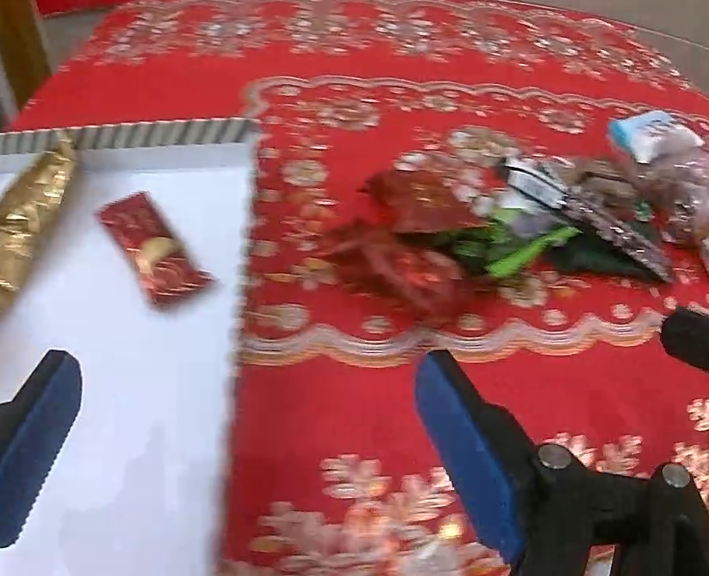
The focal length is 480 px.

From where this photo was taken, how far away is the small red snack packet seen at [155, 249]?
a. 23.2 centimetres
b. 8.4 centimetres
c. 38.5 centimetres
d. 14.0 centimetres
a
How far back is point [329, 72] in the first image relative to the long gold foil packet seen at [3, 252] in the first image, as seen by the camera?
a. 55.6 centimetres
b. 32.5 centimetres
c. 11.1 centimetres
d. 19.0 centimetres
d
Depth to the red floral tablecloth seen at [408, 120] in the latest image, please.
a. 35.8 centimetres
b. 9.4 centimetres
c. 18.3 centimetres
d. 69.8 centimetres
a
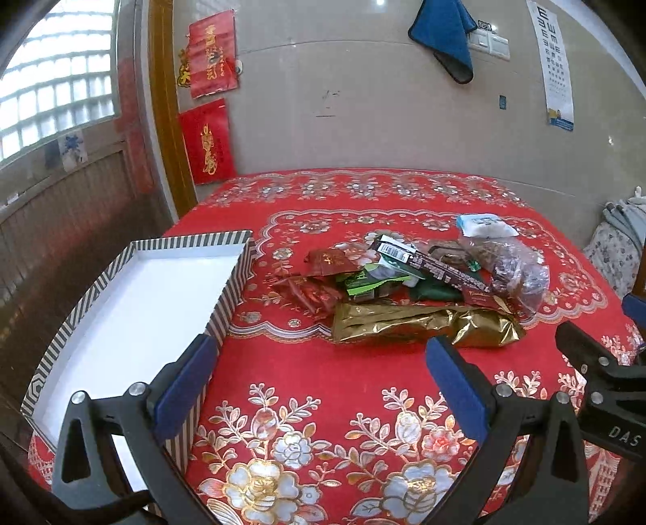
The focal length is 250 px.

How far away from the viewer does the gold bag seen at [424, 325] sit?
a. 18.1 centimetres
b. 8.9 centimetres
a
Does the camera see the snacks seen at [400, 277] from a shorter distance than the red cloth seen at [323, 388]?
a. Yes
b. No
b
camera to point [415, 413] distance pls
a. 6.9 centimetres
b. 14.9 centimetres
b
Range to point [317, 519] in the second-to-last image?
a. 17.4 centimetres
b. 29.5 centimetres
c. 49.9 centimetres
a
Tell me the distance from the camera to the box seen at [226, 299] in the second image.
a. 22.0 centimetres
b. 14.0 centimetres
a
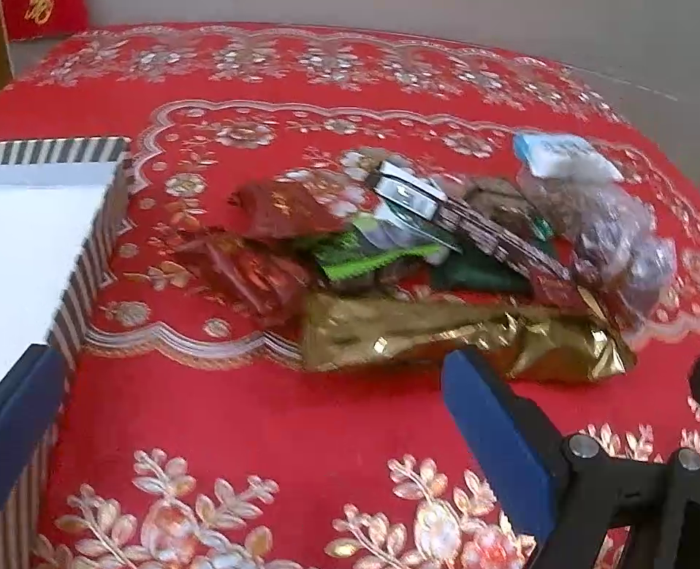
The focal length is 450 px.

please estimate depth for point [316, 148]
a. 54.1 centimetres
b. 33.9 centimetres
b
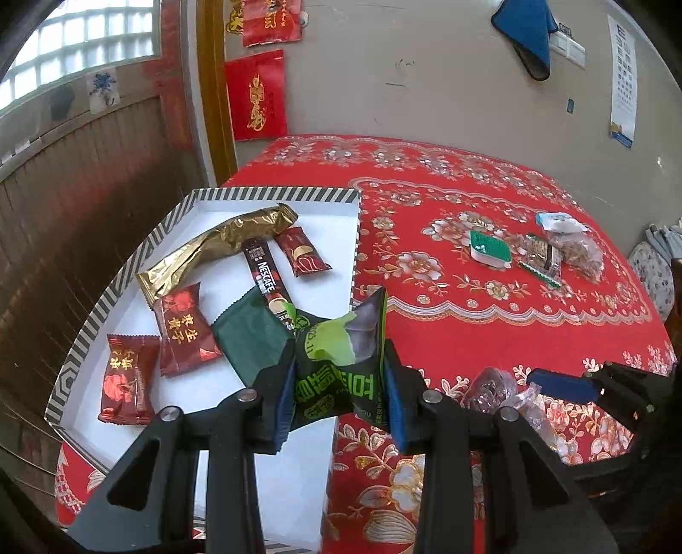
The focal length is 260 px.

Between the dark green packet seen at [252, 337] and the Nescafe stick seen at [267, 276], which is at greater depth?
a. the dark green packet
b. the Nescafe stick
b
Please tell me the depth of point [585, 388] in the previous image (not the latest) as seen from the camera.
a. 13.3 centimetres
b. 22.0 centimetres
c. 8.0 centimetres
b
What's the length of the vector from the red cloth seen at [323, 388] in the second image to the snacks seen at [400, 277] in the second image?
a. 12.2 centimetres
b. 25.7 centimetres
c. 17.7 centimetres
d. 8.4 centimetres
a
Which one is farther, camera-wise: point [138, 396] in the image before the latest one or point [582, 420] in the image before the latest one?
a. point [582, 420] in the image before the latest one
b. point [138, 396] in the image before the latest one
a
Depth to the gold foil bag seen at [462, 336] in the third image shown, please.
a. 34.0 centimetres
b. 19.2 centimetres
b
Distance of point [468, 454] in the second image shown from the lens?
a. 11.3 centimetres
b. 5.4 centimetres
a
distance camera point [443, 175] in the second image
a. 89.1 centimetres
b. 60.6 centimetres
b
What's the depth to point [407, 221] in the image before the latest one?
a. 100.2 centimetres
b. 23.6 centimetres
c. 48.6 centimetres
b
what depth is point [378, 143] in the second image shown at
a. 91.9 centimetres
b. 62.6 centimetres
b
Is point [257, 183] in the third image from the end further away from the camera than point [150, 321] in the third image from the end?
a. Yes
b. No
a
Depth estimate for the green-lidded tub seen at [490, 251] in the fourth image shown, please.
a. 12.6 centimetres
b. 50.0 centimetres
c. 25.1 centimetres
c
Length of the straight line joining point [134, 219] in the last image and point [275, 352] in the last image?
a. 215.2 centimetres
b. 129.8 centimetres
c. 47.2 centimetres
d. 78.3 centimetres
c
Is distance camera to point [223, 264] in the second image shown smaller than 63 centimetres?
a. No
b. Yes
b
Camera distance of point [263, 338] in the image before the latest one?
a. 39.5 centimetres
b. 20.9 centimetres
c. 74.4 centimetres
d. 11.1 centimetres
b
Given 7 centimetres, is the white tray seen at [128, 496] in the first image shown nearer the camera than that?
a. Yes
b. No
b
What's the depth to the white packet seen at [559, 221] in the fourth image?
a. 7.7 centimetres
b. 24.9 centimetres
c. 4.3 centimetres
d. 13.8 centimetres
b
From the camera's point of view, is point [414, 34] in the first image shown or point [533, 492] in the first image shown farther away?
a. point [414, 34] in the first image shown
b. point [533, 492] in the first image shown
a
